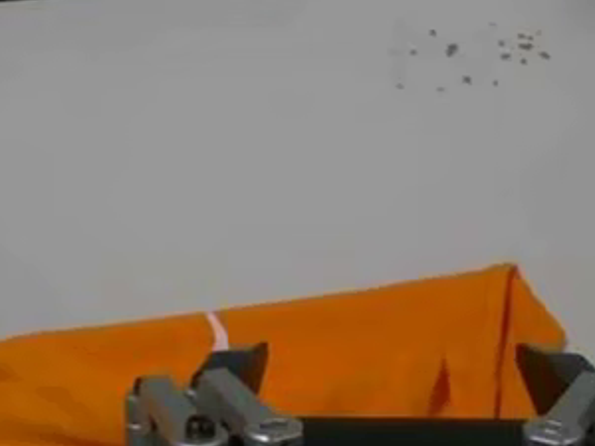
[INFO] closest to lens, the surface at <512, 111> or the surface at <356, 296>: The surface at <356, 296>.
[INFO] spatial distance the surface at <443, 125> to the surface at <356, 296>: 15.6 centimeters.
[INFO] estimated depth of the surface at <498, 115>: 43.0 centimeters.
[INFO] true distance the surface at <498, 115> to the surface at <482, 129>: 1.8 centimeters.
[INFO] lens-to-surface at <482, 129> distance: 42.4 centimeters.
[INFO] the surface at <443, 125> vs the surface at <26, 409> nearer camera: The surface at <26, 409>.
